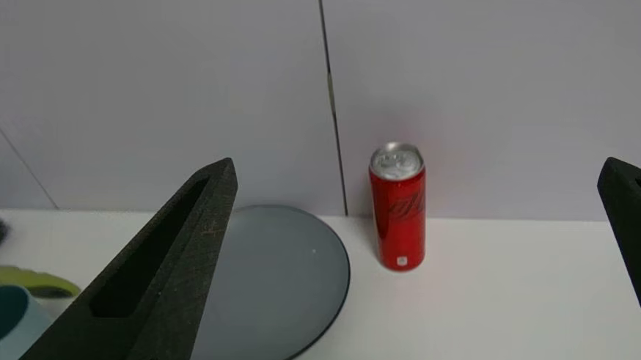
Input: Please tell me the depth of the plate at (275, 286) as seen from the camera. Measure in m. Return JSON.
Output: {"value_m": 0.556}
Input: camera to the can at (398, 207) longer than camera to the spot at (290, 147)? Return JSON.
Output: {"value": false}
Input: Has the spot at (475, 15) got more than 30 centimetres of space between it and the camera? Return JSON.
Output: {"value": true}
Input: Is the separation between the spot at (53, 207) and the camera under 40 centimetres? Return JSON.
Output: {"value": false}
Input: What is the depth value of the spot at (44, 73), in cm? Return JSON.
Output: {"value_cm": 53.1}
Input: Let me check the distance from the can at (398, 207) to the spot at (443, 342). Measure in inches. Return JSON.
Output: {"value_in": 5.9}
